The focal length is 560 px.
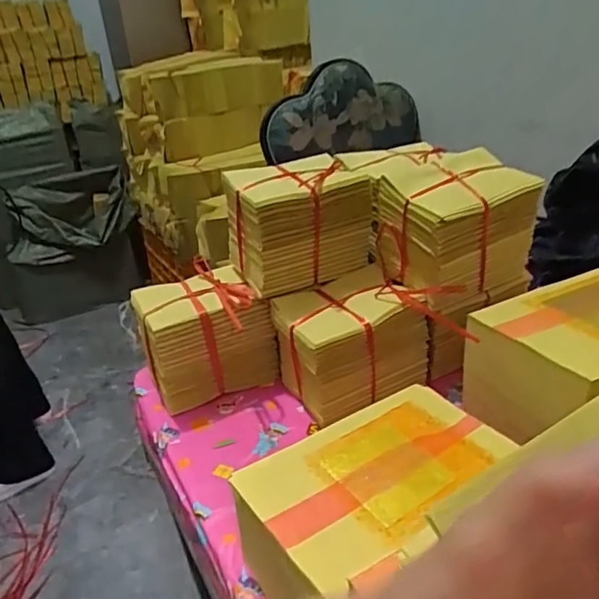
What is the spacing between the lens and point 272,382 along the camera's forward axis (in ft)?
2.555

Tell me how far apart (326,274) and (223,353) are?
0.174 metres

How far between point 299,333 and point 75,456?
131.8 centimetres

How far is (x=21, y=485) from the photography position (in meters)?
1.611

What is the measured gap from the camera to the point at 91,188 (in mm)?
2308

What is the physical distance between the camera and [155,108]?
2147 millimetres

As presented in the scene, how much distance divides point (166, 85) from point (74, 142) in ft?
2.468

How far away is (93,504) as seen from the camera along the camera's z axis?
4.912 feet

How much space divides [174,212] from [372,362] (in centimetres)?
144.5

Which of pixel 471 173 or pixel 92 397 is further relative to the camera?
pixel 92 397

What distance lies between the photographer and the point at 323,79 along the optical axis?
4.336 feet

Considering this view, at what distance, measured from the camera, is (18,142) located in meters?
2.069

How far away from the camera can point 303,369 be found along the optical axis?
0.670 meters

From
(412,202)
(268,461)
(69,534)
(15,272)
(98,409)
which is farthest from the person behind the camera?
(15,272)

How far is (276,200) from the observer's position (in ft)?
2.177

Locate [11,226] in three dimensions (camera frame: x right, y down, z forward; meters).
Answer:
(-1.149, -0.291, 2.229)

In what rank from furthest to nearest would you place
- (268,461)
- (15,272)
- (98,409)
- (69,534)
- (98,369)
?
(15,272)
(98,369)
(98,409)
(69,534)
(268,461)

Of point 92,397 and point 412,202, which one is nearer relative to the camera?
point 412,202

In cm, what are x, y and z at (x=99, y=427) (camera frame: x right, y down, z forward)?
(-64.8, 41.6, 180.5)

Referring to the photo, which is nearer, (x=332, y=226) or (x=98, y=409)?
(x=332, y=226)

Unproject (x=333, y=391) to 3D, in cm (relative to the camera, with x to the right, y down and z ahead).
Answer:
(4.1, 11.1, 67.6)

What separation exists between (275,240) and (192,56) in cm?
148.2

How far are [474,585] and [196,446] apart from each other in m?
0.560
